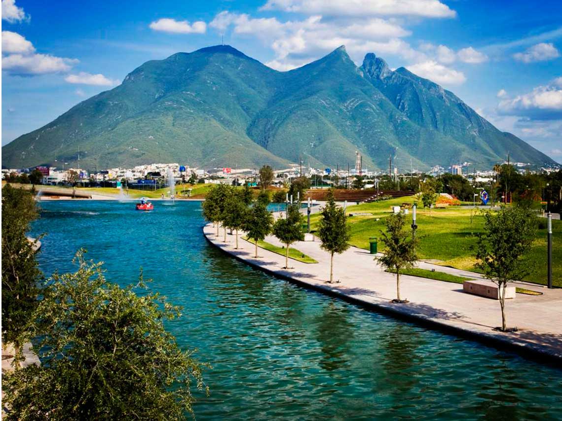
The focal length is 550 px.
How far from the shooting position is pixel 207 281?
137 ft

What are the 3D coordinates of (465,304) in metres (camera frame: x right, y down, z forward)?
(10.22, 5.24, 30.68)

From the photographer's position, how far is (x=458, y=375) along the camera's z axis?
21.0 meters

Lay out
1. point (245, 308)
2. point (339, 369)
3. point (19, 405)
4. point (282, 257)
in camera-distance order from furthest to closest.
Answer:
point (282, 257)
point (245, 308)
point (339, 369)
point (19, 405)

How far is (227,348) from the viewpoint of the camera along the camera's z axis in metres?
24.9

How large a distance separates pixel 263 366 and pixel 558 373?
11288 millimetres

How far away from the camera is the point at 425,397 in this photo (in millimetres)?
19095

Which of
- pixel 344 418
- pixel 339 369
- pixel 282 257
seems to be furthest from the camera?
pixel 282 257

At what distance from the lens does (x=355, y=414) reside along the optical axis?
1767 centimetres

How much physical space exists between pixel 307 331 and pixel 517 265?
10.3 metres

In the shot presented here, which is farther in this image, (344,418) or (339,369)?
(339,369)

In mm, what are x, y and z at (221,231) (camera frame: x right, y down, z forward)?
(-8484, 3058, 78683)

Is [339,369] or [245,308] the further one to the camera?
[245,308]

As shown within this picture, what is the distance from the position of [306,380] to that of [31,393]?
1206 cm

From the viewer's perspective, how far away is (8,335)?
1915 centimetres

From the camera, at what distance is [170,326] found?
94.4ft

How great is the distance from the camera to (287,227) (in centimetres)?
4613

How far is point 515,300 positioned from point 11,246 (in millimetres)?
26034

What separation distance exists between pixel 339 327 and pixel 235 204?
34305 mm

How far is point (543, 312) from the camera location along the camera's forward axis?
28271 millimetres

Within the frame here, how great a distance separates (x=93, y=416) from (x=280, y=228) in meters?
36.1

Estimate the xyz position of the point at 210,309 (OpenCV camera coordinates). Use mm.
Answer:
(-4149, 5821, 32560)

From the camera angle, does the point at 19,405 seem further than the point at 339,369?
No
